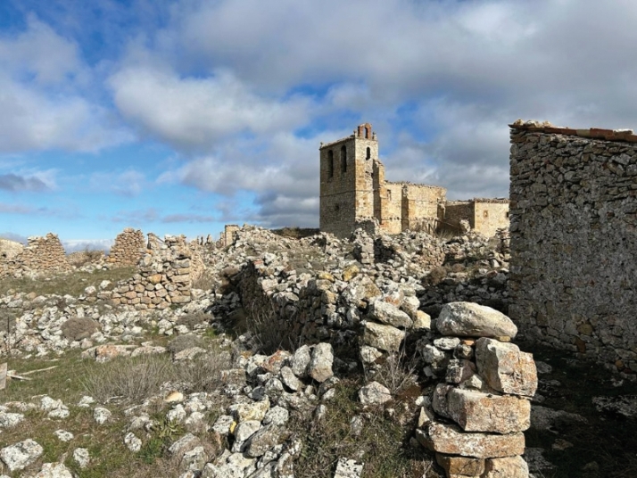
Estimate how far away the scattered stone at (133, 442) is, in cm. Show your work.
Edge pixels: (124, 435), (140, 449)
True size ~ 21.3 cm
Size in the image = sqrt((140 - 124)**2 + (449 - 435)**2) = 21 px
Focal length ~ 420 px
Depth = focal length * true size / size in the image = 420 * 21.3 / 21 = 426.0 cm
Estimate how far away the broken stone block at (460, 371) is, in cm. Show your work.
Edge pixels: (445, 371), (476, 371)
True size ~ 27.1 cm
Size in the image = 476 - 445 = 31 px
Depth = focal length * true size / size in the image = 420 * 27.1 / 31 = 367.2 cm
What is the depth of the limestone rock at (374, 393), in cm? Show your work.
Edge pixels: (358, 393), (390, 393)
True size ~ 31.9 cm
Size in the image = 390 - 358 = 32 px
Depth = focal length * true size / size in the image = 420 * 31.9 / 32 = 418.7 cm
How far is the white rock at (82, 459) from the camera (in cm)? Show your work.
Edge pixels: (81, 447), (81, 468)
True size ~ 19.9 cm
Size in the image = 468 - 447 = 21 px
Depth = focal length * true size / size in the image = 420 * 19.9 / 21 = 398.0 cm
